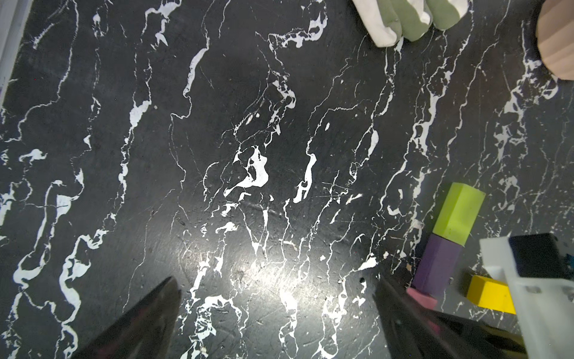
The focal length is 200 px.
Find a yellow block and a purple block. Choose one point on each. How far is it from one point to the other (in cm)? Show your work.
Yellow block: pixel (489, 293), depth ≈ 23.3 cm
Purple block: pixel (435, 268), depth ≈ 22.3 cm
Offset across the image ≈ 7.7 cm
Depth offset = 23.3 − 22.3 = 1.0 cm
Total distance = √(offset across the image² + depth offset²) = √(7.7² + 1.0²) = 7.8 cm
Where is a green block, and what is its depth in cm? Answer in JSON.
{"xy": [459, 212], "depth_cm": 22.1}
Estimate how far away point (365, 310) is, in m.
0.235
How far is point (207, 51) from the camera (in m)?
0.197
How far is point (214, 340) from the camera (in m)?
0.219
